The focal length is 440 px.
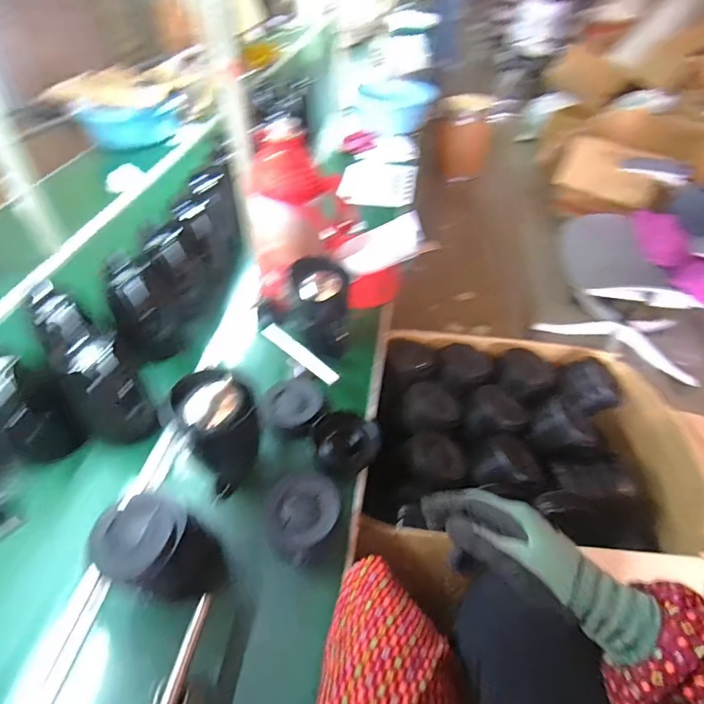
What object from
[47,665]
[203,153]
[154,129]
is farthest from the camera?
[154,129]

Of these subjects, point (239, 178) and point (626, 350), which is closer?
point (239, 178)

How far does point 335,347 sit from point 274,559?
0.41 m

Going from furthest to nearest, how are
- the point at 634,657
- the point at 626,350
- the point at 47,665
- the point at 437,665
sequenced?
the point at 626,350
the point at 47,665
the point at 437,665
the point at 634,657

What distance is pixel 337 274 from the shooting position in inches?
34.29

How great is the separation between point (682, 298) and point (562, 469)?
1.17 meters

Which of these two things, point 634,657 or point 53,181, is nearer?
point 634,657

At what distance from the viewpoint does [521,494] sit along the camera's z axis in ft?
2.60

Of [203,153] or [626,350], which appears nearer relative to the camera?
[203,153]

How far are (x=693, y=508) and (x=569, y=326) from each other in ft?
5.02

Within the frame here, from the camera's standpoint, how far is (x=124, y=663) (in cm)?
57.4

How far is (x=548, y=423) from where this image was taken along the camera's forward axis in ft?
2.98

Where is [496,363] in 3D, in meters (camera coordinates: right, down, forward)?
(0.321, 0.025, 0.966)

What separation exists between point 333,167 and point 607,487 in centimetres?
152.7

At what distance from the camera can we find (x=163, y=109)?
1.73m

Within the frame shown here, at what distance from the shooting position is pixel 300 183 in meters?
0.88

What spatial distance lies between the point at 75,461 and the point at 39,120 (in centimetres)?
171.8

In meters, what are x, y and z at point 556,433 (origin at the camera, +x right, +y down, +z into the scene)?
(0.426, 0.170, 0.907)

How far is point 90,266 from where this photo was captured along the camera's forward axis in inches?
33.66

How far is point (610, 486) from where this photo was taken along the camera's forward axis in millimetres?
866

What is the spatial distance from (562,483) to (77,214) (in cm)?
183.8

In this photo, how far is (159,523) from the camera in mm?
565

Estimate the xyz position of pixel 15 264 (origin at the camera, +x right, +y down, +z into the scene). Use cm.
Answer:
(-86.4, -22.4, 111.9)
